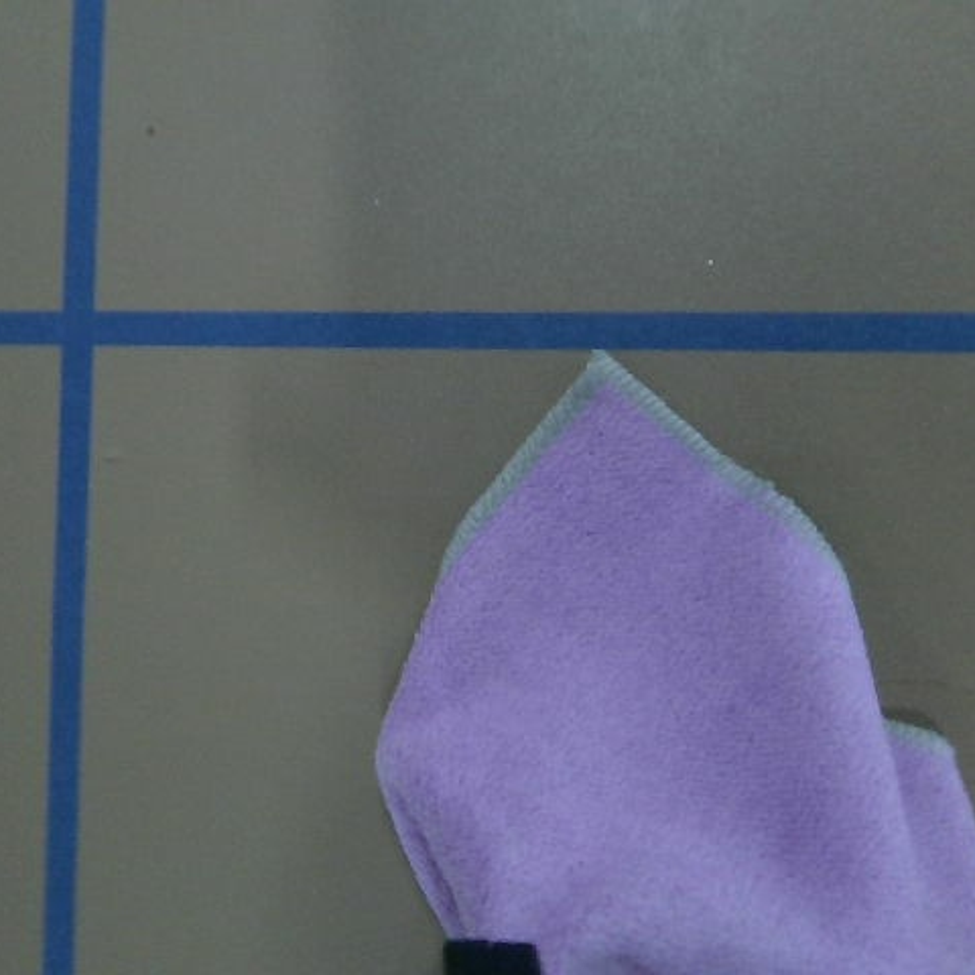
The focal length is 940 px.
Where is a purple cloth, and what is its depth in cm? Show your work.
Position in the image: (646, 772)
Edge pixels: (426, 891), (860, 631)
Span in the image = √((860 − 426)² + (891 − 631)²) = 506 px
Actual span ≈ 13.0 cm
Depth = focal length × actual span ÷ span in the image = 940 × 13.0 ÷ 506 = 24.2 cm
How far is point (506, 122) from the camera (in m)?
0.256
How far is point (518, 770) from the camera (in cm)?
23.7
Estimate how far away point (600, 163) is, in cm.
25.2
